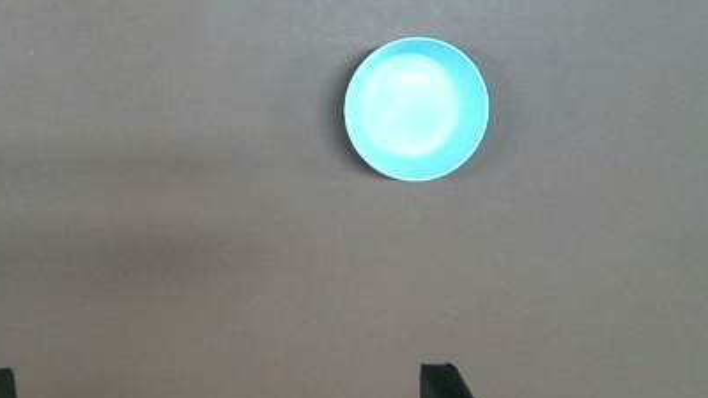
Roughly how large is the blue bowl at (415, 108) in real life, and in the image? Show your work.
Real size ≈ 12.5 cm
Edges: (415, 38), (415, 181)
Apparent size = 181 − 38 = 143 px
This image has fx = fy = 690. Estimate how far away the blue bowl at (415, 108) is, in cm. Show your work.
Distance from the camera = focal length × real size / apparent size = 690 × 12.5 / 143 = 60.3 cm
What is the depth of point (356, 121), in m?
0.602
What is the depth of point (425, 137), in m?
0.612
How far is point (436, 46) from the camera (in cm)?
58.5
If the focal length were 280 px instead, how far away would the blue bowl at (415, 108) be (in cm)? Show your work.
Distance from the camera = focal length × real size / apparent size = 280 × 12.5 / 143 = 24.5 cm
